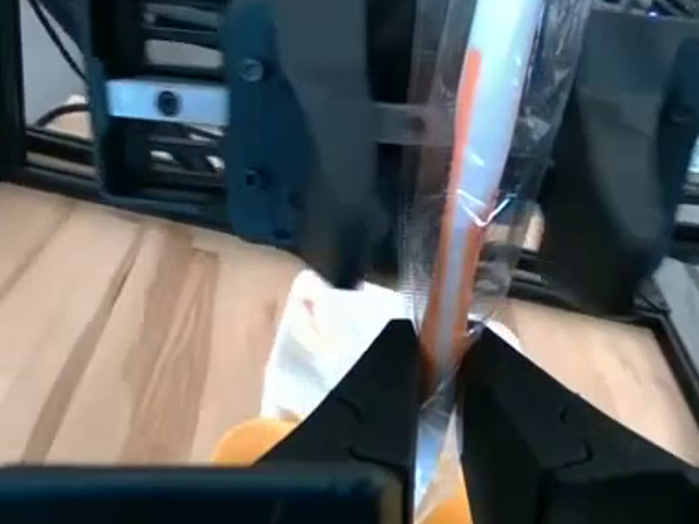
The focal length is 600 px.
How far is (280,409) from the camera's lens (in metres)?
0.463

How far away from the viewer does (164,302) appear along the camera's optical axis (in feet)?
1.730

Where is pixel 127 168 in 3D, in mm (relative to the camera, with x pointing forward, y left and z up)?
(162, 59, 25)

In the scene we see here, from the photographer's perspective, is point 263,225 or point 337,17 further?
point 263,225

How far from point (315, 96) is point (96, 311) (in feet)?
1.473

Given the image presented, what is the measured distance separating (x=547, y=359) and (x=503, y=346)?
558mm

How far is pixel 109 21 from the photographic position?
14.6 centimetres

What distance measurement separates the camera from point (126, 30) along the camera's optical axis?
5.89 inches

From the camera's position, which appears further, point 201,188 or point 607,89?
point 201,188

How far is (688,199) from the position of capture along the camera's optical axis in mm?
152

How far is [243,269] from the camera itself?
1.914 ft

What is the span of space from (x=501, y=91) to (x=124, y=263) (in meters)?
0.517

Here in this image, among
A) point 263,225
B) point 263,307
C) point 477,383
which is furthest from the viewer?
point 263,307

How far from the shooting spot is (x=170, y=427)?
44.5cm

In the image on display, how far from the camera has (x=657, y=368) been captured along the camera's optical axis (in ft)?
2.138

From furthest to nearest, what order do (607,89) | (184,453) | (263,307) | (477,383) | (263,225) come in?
(263,307) → (184,453) → (263,225) → (607,89) → (477,383)

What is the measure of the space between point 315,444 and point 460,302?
0.121ft

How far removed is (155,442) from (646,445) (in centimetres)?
42.2

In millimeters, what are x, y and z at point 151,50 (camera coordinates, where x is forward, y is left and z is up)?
(155, 51, 55)

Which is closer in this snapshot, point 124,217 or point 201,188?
point 201,188

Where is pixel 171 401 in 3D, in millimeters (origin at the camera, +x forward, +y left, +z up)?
(460, 133, -105)

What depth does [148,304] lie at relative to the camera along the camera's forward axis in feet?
1.708

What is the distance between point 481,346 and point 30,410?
16.59 inches
